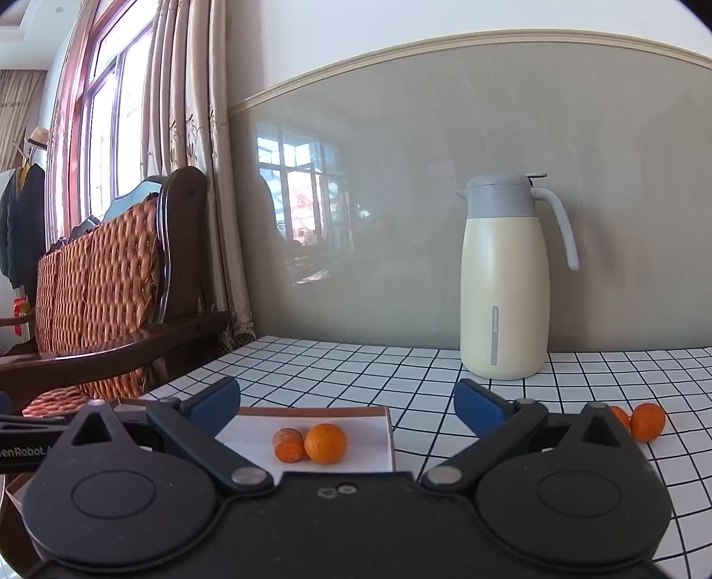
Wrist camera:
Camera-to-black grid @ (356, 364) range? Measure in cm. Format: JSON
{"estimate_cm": 53.4}
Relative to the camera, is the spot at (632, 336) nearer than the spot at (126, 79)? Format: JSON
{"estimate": true}
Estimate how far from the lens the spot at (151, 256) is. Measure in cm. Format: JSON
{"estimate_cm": 62.3}
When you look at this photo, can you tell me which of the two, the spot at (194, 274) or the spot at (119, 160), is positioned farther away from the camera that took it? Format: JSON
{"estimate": "spot at (119, 160)"}
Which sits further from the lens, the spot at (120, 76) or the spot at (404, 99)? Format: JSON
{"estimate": "spot at (120, 76)"}
